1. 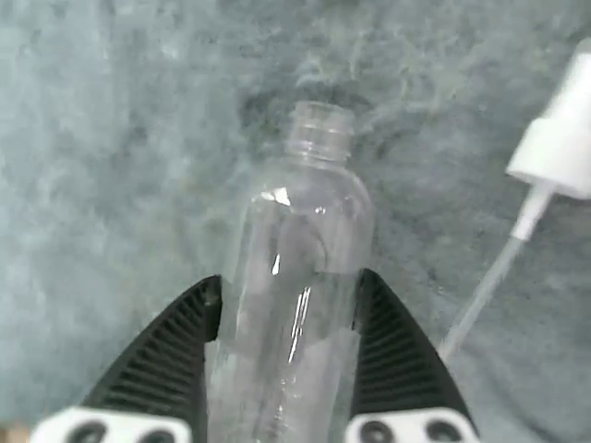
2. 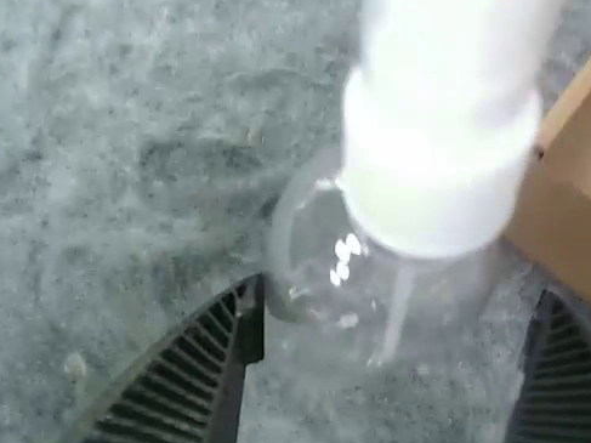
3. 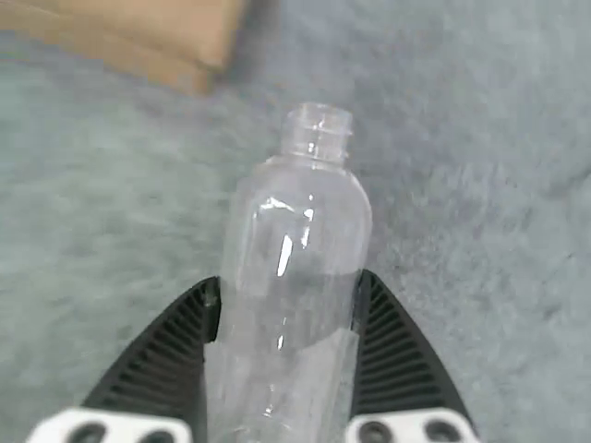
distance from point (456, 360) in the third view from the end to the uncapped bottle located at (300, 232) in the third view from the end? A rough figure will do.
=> 74 millimeters
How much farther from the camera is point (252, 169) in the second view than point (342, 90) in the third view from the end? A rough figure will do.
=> 55 millimeters
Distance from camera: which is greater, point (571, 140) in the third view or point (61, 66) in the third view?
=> point (571, 140) in the third view
